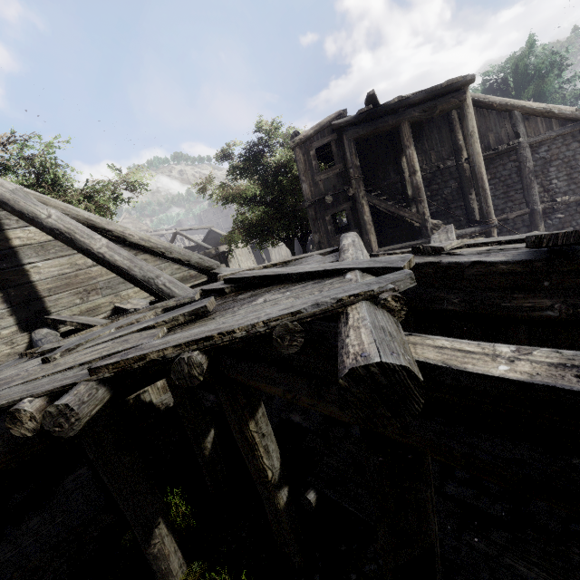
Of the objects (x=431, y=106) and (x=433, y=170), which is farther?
(x=433, y=170)

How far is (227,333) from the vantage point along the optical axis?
6.86ft

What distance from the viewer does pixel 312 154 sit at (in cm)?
1249

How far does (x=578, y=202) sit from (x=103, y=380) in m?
18.1

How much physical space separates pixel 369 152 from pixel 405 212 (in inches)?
153

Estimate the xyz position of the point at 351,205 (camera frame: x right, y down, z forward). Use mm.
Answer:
(2663, -3689, 12625)

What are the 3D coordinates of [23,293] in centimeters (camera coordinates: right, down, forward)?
(-529, 6, 575)

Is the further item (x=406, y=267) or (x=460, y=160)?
(x=460, y=160)

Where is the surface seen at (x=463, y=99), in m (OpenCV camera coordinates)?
(6.50, -7.14, 10.86)

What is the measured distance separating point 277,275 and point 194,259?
16.8 feet

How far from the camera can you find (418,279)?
4250 millimetres

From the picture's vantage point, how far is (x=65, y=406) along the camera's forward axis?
182cm

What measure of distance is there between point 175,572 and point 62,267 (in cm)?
638

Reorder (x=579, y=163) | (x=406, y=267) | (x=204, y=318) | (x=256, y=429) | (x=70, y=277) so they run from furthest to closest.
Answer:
(x=579, y=163), (x=70, y=277), (x=256, y=429), (x=204, y=318), (x=406, y=267)

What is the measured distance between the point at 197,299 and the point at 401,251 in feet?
11.2

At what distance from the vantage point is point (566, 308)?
315 cm

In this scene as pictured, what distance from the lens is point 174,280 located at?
16.1ft

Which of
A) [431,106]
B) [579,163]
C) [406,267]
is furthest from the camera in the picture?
[579,163]

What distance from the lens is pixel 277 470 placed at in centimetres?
459

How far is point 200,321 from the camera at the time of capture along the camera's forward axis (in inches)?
111

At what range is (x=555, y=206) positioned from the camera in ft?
42.0

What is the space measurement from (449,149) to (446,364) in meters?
14.8

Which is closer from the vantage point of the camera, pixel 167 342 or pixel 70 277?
pixel 167 342
